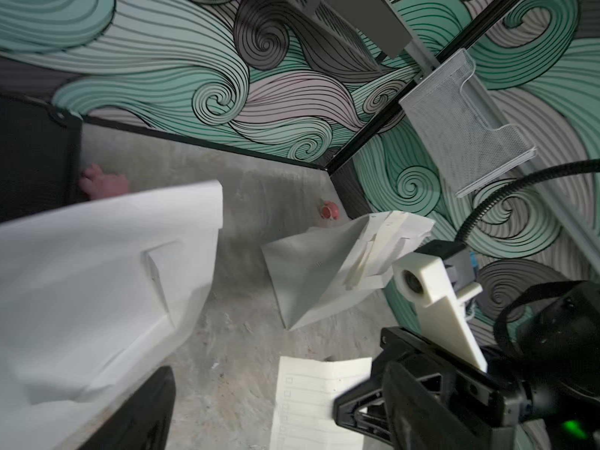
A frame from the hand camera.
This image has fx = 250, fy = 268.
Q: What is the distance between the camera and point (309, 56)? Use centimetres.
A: The camera is 54.6 cm from point (309, 56).
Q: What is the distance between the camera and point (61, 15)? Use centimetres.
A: The camera is 33.3 cm from point (61, 15).
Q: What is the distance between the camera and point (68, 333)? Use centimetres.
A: The camera is 15.7 cm from point (68, 333).
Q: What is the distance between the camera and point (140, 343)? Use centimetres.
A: The camera is 21.0 cm from point (140, 343).
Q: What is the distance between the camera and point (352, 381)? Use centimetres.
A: The camera is 19.1 cm from point (352, 381).
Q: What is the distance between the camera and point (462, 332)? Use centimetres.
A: The camera is 19.3 cm from point (462, 332).
